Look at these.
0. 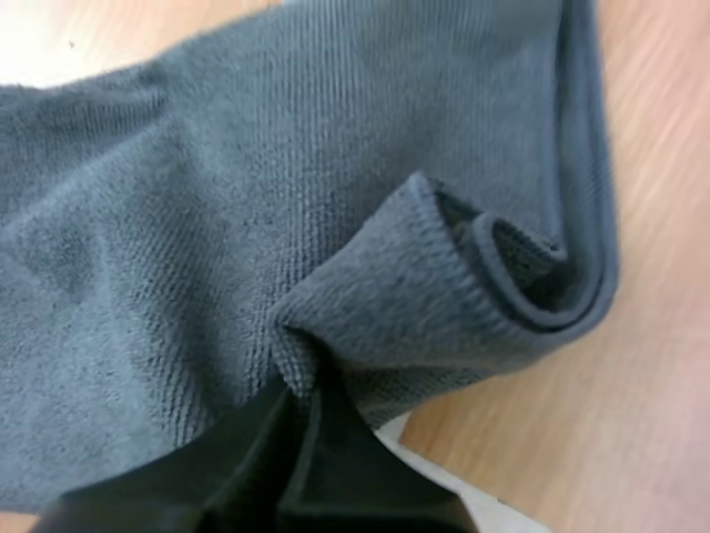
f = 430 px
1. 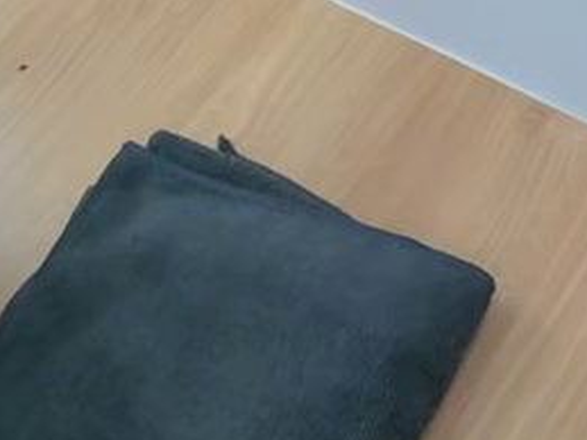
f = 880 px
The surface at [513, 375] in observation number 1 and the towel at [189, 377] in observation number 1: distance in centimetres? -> They're about 13.0 centimetres apart.
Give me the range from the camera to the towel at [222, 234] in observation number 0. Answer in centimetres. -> About 15.8 centimetres from the camera.
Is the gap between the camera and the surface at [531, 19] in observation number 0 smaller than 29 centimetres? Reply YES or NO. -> YES.
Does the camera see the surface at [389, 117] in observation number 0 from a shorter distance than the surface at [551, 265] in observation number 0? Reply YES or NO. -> NO.
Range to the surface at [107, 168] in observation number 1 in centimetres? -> Estimated at 39.3 centimetres.
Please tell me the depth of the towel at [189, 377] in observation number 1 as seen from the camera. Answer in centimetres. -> Somewhere near 34.6 centimetres.
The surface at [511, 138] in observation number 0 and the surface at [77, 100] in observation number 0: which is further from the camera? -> The surface at [77, 100] in observation number 0.
